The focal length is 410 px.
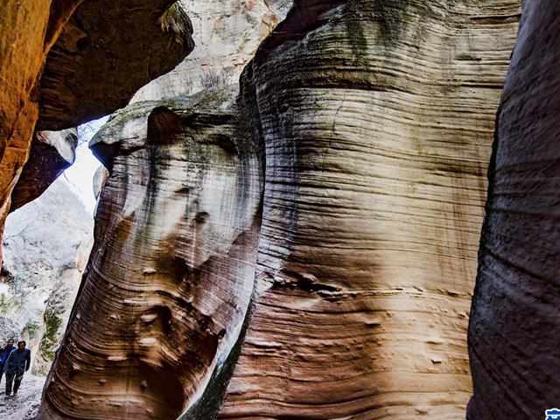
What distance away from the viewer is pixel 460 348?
3.16 meters

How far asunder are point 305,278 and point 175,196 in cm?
402

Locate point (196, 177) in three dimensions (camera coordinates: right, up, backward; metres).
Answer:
(-1.33, 0.52, -6.60)

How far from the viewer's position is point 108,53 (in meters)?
4.76

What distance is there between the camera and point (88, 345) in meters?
6.44

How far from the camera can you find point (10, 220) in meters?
21.5

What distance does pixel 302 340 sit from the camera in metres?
3.06

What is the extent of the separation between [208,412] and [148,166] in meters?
4.86

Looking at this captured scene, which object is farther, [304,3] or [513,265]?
[304,3]

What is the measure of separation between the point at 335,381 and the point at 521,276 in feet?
6.74

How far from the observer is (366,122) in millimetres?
3466

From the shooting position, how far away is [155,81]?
10.6 metres

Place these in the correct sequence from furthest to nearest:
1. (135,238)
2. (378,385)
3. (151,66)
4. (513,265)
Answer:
(135,238) > (151,66) > (378,385) > (513,265)

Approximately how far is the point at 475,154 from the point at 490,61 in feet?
2.79

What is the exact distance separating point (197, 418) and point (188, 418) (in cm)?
44

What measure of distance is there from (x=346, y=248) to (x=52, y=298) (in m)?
13.8

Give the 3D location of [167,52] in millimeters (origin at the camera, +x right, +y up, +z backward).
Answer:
(-1385, 1946, -5181)

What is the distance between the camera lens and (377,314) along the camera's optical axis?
3149mm

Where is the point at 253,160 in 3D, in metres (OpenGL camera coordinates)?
(-0.38, 0.71, -5.99)

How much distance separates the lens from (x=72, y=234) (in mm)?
22010

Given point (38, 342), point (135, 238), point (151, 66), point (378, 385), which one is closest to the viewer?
point (378, 385)

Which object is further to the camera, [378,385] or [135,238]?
[135,238]

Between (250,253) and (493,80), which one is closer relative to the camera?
(493,80)
